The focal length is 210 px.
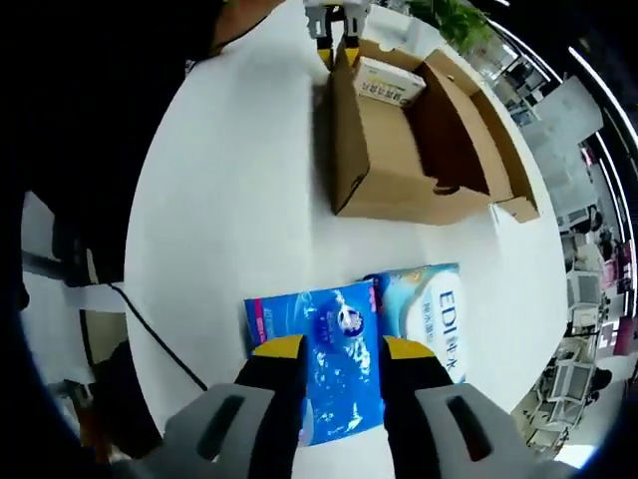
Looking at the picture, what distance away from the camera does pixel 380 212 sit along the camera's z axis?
0.214 meters

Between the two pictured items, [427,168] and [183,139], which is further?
[427,168]

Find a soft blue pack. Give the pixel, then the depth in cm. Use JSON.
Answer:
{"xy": [324, 334], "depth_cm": 13.9}

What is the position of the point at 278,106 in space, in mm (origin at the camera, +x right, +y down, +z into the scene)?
(-76, -198, 248)

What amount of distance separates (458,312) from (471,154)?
0.622 ft

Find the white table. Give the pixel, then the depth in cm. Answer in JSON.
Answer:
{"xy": [239, 180], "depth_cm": 20.9}

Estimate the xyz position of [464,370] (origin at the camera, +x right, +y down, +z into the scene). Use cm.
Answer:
(12.7, 12.2, 14.6)

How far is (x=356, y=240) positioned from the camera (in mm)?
225

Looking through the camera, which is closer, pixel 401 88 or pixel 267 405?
pixel 267 405

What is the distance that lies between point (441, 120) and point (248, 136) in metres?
0.271

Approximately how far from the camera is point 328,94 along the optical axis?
278mm

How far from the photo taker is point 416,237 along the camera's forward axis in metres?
0.247

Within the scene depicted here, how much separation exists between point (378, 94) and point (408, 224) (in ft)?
0.759

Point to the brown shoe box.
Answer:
(384,165)

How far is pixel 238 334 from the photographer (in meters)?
0.172

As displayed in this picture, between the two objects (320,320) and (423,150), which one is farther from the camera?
(423,150)

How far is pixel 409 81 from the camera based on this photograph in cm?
24.9

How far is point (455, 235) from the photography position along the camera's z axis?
0.268 m

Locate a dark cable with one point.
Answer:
(149, 329)

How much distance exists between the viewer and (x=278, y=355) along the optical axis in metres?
0.084

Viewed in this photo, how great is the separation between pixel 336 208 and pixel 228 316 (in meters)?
0.155
